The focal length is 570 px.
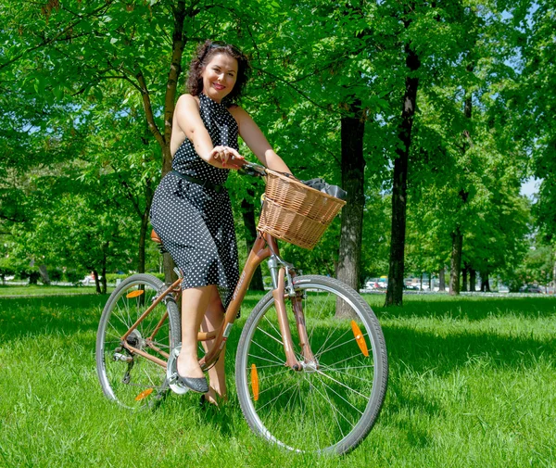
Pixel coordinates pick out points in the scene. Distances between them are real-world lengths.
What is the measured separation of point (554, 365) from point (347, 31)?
512 centimetres

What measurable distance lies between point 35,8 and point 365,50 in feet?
15.5

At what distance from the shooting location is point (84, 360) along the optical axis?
15.0 ft

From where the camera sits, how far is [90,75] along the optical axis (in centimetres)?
570

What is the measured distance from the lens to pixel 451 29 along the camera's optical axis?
10.6 metres

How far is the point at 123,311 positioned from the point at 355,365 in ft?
5.89

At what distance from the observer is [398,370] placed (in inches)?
165

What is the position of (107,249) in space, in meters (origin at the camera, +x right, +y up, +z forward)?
(-6.90, -0.64, 22.91)

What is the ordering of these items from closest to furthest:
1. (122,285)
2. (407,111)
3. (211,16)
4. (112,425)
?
(112,425) → (122,285) → (211,16) → (407,111)

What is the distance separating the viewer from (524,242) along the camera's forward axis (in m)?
41.8

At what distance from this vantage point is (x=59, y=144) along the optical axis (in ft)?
45.7

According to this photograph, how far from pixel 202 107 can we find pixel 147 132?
8640 millimetres

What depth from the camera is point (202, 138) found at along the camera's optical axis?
111 inches

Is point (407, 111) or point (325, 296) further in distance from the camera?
point (407, 111)

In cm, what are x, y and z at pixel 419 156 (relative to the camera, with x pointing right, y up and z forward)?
(351, 193, 1409)

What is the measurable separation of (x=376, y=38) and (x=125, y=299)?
7889 mm

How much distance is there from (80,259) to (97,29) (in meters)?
18.8

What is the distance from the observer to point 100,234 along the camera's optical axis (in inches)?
870

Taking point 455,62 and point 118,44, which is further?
point 455,62

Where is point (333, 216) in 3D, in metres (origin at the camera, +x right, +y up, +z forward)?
(0.25, 0.08, 2.58)

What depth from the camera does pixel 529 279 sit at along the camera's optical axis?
6950 centimetres

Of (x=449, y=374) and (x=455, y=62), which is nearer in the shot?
(x=449, y=374)

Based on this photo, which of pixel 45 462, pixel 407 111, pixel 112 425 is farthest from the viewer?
pixel 407 111
